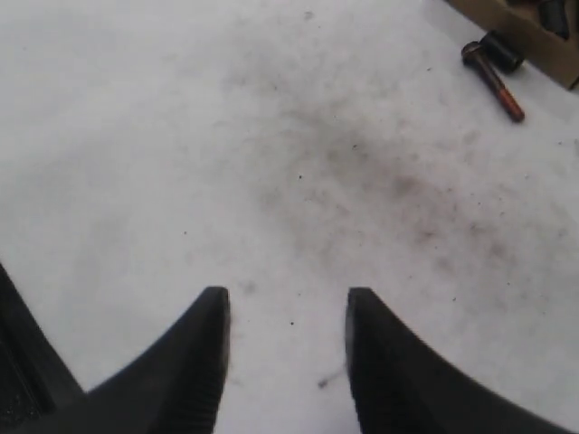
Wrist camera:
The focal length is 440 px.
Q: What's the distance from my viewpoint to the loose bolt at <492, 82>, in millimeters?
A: 356 millimeters
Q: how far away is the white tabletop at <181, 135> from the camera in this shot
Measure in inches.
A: 14.5 inches
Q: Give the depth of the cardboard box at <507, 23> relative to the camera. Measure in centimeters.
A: 36.7 centimeters
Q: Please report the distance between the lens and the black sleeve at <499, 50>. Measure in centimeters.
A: 36.1 centimeters
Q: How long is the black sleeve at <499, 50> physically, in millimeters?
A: 38 millimeters
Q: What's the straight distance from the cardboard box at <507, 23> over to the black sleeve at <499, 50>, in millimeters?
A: 26 millimeters
